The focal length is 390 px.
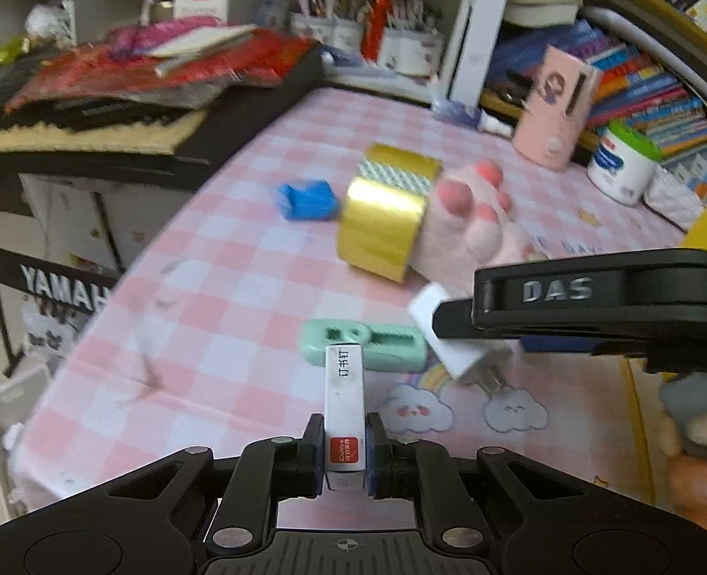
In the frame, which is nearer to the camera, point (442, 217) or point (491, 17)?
point (442, 217)

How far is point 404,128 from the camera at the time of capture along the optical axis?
1.567ft

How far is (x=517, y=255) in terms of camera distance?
22.4cm

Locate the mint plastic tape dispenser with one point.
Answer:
(364, 344)

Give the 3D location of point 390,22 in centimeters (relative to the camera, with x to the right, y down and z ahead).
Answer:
(7.0, -50.5, 62.0)

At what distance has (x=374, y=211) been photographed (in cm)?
21.8

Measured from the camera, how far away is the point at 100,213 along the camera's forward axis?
0.917 m

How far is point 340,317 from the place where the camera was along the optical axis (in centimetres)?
24.2

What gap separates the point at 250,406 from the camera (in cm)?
19.2

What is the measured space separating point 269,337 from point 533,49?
0.615 metres

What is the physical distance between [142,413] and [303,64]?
0.493 meters

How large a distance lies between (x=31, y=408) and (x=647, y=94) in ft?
5.130

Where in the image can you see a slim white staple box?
(344, 412)

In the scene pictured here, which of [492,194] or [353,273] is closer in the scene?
[492,194]

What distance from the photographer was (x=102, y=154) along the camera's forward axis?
358 millimetres

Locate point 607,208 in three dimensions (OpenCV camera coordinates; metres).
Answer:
(0.343, -0.115, 0.446)

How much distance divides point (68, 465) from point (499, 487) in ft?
0.654

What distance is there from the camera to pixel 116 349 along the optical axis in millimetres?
201

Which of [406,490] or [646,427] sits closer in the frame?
[406,490]
